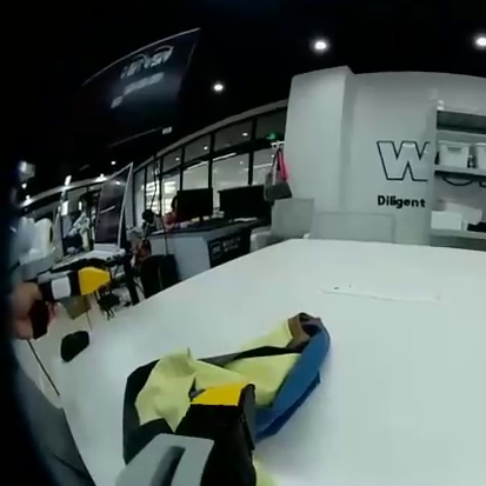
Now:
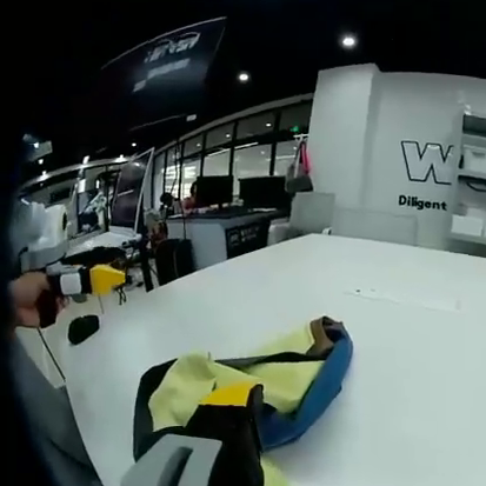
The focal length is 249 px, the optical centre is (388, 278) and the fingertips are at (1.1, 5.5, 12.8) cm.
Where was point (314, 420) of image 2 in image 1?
[290, 412]
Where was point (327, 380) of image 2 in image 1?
[303, 372]
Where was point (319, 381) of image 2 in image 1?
[295, 373]
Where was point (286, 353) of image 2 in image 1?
[262, 348]
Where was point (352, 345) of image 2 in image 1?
[329, 338]
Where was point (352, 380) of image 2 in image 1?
[331, 374]
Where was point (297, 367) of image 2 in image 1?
[273, 361]
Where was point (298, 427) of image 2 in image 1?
[274, 418]
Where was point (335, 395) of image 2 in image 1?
[313, 388]
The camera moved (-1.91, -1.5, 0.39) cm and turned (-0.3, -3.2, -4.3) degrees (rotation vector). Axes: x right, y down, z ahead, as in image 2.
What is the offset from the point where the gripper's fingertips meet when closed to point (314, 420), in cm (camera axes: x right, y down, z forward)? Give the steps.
In image 1: (290, 412)
Lens distortion: too large to triangulate
Depth by eye ~ 19.2 cm
Right of the camera ~ -6.8 cm
Down from the camera ~ 12.9 cm
From the fingertips = (right, down, depth) - fingertips = (-6.8, 12.9, 19.2) - (1.1, 5.5, 12.8) = (-7.9, 7.4, 6.4) cm
Between the fingers? no
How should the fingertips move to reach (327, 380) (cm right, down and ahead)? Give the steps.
In image 1: (303, 372)
Lens distortion: large, but it has little effect on this depth
With the camera's turn undone = (303, 372) rotated by (0.3, 3.2, 4.3) degrees = (312, 363)
Shift in y = 363 - 380 = -17 px
Pixels from centre = 363 - 278 = 85 px
Depth = (focal length * move down - pixels from centre * move ahead) / shift = (249 * (-1.5) - 85 * 0.39) / (-17) = (-373.5 - 33.15) / (-17) = -406.65 / (-17) = 23.9 cm
Right of the camera ~ -6.4 cm
Down from the camera ~ 10.7 cm
From the fingertips = (right, down, depth) - fingertips = (-6.4, 10.7, 23.9) - (1.1, 5.5, 12.8) = (-7.5, 5.2, 11.1) cm
Between the fingers? no
